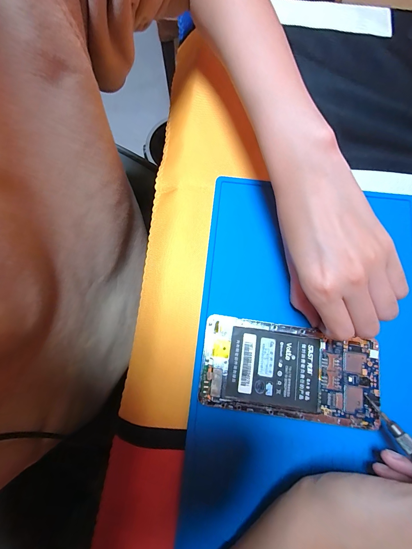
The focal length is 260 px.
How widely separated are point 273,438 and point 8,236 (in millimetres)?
272

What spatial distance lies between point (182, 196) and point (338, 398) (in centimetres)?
22.0

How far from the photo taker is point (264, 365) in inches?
8.29

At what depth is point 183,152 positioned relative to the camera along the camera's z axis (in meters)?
0.273

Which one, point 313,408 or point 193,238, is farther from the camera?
point 193,238

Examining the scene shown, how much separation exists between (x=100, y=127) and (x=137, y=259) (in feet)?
0.595

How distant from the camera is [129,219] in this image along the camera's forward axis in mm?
321

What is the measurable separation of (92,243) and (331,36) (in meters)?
0.376

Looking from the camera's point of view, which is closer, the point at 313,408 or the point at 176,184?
the point at 313,408

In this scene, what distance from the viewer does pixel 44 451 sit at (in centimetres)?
27.9

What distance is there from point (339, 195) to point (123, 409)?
0.236 metres

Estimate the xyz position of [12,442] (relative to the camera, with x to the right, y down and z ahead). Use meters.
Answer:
(-0.171, 0.149, 0.230)

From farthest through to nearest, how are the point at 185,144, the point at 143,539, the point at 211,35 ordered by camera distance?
the point at 185,144
the point at 211,35
the point at 143,539

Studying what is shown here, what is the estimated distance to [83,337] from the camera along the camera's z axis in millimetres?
339

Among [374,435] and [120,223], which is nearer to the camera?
[374,435]

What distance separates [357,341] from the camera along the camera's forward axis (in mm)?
214

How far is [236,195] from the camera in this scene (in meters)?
0.253

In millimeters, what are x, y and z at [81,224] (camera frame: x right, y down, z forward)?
(-138, -55, 287)

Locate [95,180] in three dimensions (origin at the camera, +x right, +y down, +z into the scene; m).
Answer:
(-0.111, -0.094, 0.262)

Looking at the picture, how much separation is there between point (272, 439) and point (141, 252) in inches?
10.93

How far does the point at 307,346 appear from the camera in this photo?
0.215m

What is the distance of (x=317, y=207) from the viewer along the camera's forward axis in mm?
171

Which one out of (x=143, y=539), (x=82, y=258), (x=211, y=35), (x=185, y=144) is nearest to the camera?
(x=143, y=539)
